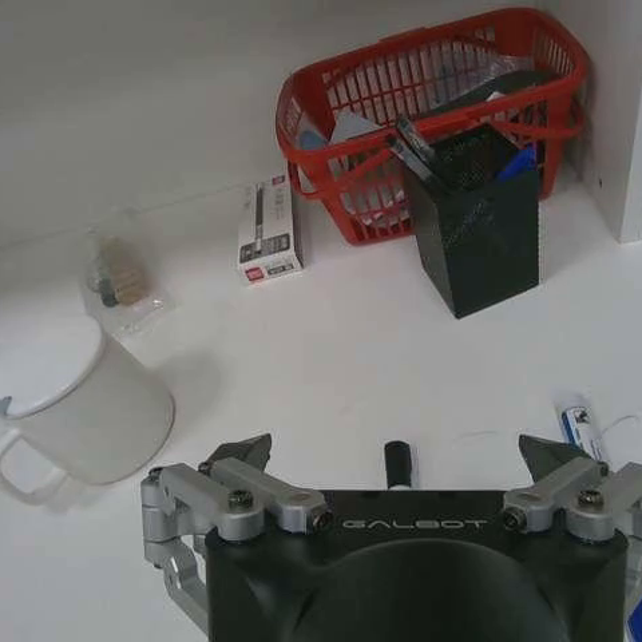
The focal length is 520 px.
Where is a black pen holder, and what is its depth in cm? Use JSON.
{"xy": [475, 226], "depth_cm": 35.0}
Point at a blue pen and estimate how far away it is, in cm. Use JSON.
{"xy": [578, 425], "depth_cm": 30.8}
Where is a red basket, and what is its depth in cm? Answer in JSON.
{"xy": [417, 95], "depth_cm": 53.7}
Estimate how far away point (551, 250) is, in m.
0.432
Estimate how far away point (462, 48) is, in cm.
51.3
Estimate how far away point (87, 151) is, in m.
0.579
